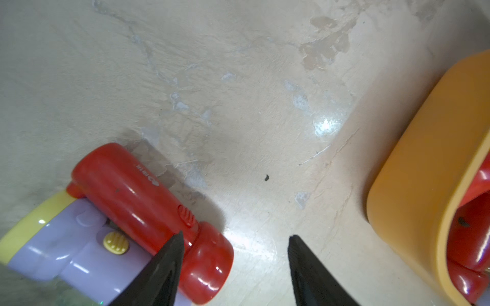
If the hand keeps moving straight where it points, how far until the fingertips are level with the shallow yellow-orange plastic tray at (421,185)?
The gripper's remaining advance to be level with the shallow yellow-orange plastic tray at (421,185) is 0.05 m.
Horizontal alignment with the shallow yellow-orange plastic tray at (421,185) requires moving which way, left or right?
In the photo, the shallow yellow-orange plastic tray at (421,185) is found to the right of the gripper.
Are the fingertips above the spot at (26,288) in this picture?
Yes.
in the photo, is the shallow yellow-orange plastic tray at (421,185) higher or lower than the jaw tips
The shallow yellow-orange plastic tray at (421,185) is higher in the photo.
